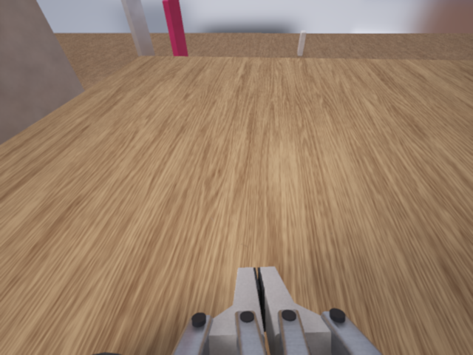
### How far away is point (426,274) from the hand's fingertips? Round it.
0.13 metres.

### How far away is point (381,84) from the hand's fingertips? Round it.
0.44 metres.

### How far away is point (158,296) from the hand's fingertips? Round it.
0.08 metres.

